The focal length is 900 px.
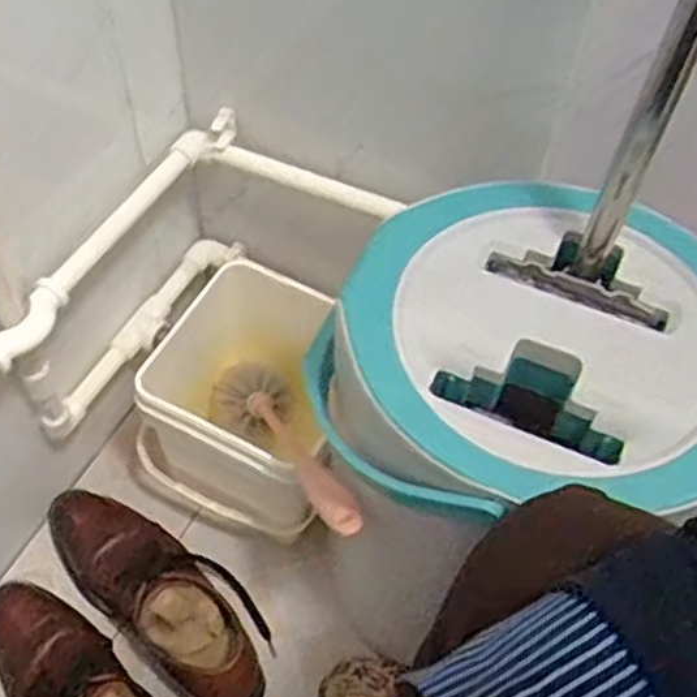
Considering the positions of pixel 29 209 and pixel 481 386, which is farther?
pixel 29 209

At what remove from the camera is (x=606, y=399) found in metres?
0.57

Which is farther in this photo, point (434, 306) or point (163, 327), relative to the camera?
point (163, 327)

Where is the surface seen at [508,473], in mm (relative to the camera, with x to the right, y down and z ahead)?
(94, 74, 543)

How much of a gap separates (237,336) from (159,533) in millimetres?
212

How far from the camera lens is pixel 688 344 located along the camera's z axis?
610mm

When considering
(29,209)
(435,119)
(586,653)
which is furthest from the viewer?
(29,209)

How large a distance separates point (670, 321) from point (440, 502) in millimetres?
204

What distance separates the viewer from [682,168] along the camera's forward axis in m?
0.83

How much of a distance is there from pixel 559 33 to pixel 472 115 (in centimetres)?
12.7

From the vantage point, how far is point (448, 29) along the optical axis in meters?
0.70

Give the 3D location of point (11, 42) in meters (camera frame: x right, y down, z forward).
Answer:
(-0.286, -0.260, 0.747)

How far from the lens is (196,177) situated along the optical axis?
35.53 inches

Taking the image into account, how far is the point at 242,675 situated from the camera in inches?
32.42

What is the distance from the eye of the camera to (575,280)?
0.64 metres

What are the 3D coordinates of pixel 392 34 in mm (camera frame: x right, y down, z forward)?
(35, -254, 736)

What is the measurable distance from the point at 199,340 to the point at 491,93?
1.234ft

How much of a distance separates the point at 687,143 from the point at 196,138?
1.421 ft

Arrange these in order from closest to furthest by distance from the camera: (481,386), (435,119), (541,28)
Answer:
1. (481,386)
2. (541,28)
3. (435,119)

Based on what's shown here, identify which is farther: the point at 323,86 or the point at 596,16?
the point at 323,86

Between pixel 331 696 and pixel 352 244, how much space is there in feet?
1.43

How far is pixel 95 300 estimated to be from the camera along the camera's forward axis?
33.20 inches

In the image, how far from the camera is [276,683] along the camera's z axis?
0.85 m
